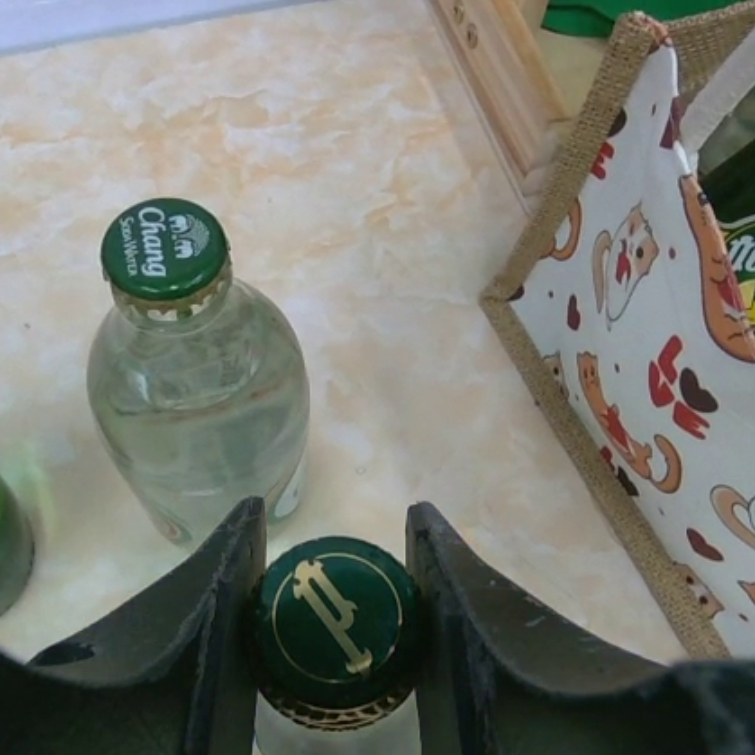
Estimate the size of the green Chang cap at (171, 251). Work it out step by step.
Real span ≈ 2.7 cm
Edges: (101, 251), (227, 251)
Span in pixels = 227 - 101 = 126 px
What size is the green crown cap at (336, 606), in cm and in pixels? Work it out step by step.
Real span ≈ 2.4 cm
Edges: (336, 537), (336, 709)
Span in pixels = 709 - 537 = 172 px
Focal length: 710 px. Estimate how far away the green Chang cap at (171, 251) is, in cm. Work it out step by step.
Depth = focal length × real span / span in pixels = 710 × 2.7 / 126 = 15.2 cm
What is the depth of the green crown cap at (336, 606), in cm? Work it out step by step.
Depth = focal length × real span / span in pixels = 710 × 2.4 / 172 = 9.9 cm
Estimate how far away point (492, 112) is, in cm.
38.4
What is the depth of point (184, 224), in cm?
15.2
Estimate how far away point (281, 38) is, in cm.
42.0
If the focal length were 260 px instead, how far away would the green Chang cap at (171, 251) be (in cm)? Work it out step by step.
Depth = focal length × real span / span in pixels = 260 × 2.7 / 126 = 5.6 cm
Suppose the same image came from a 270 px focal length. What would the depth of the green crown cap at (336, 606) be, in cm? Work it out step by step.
Depth = focal length × real span / span in pixels = 270 × 2.4 / 172 = 3.8 cm
